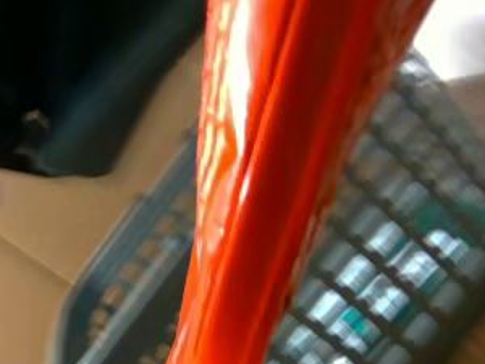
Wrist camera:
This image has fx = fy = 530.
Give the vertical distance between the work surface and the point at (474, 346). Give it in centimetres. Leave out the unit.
0.0
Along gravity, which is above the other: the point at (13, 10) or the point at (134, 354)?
point at (13, 10)
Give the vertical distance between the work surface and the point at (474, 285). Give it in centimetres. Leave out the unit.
3.6
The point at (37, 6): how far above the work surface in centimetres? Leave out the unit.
39.9
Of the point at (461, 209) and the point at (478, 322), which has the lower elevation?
point at (478, 322)
